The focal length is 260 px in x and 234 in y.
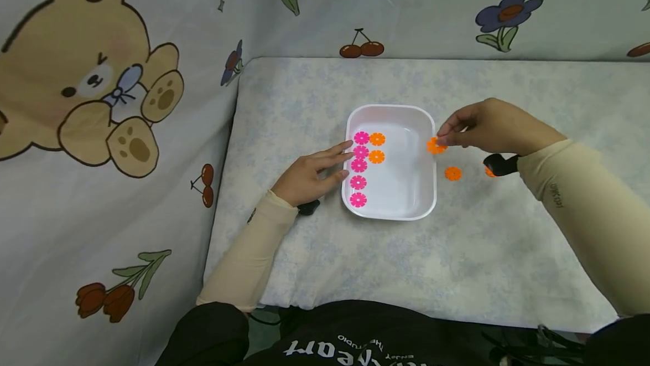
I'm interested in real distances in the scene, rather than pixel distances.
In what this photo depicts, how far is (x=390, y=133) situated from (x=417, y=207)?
181 mm

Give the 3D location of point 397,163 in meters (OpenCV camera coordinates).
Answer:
(0.148, -0.045, 0.531)

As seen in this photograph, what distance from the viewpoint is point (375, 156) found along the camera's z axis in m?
0.539

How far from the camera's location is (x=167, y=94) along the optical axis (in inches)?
12.76

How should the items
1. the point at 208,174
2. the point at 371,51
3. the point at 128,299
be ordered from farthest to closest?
1. the point at 371,51
2. the point at 208,174
3. the point at 128,299

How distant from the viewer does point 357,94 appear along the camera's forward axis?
1.939 feet

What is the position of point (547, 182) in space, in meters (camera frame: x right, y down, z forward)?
(0.261, 0.000, 0.309)

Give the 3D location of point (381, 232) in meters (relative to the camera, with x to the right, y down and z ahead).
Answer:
(0.108, 0.105, 0.493)

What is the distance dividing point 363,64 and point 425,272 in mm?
515

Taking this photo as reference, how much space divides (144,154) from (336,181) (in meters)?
0.275

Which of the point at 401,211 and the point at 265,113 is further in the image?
the point at 265,113

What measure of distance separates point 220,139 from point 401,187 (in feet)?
1.340

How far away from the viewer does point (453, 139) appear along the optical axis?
0.404 m

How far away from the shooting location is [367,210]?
1.648 ft

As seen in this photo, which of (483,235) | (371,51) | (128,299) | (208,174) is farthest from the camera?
(371,51)

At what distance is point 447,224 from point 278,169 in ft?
1.155

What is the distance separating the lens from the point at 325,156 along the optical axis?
1.468 ft

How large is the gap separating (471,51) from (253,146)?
0.535m

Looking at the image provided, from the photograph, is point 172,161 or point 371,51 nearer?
point 172,161

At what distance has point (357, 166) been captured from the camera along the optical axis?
21.07 inches

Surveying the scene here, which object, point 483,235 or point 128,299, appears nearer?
point 128,299

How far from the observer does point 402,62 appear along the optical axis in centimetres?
60.4

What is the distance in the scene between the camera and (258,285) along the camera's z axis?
42.7cm
